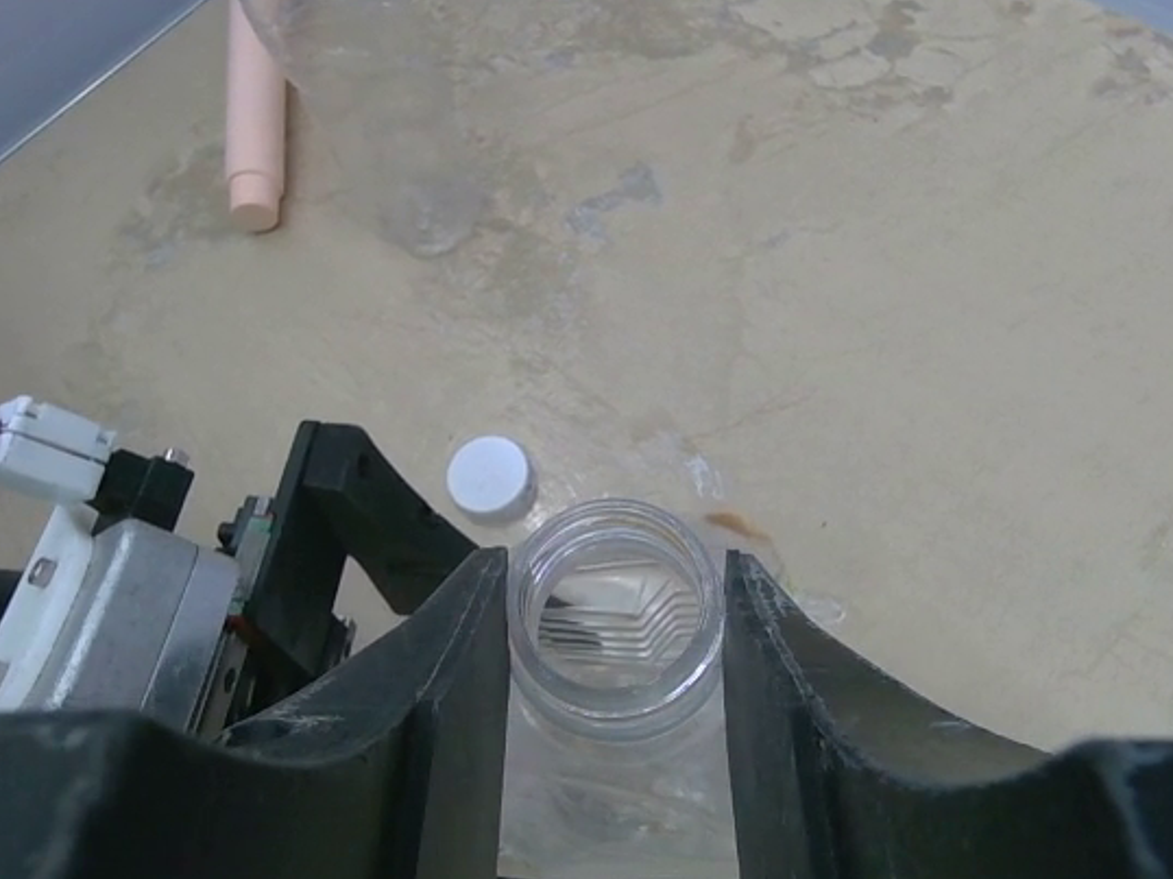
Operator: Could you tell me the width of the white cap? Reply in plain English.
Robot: 4.2 cm or so.
